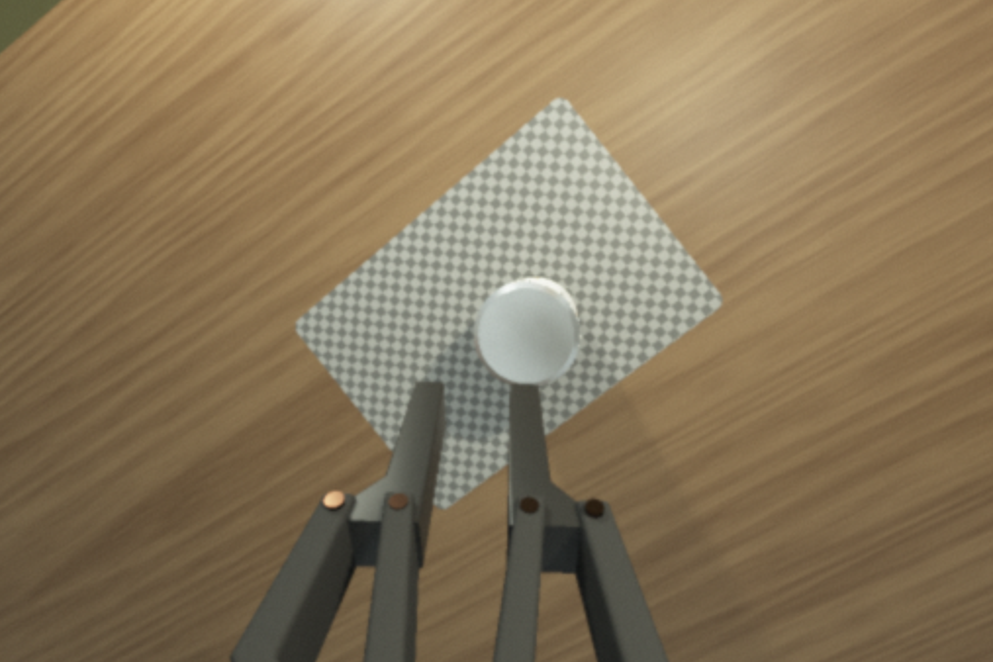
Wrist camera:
**Question:** How far is the surface at 388,429 displaced sideways from the gripper fingers in cm?
**Answer:** Left by 10.1 centimeters.

**Question:** How far are the tips of the gripper jaws from the surface at 856,402 in cm?
**Answer:** 42.7 centimeters.

**Question:** need to line the fingers up with the can, which way, left or right?
**Answer:** Right.

**Question:** Along the approach axis only, how far from the fingertips to the can in cm?
**Answer:** 19.3 centimeters.

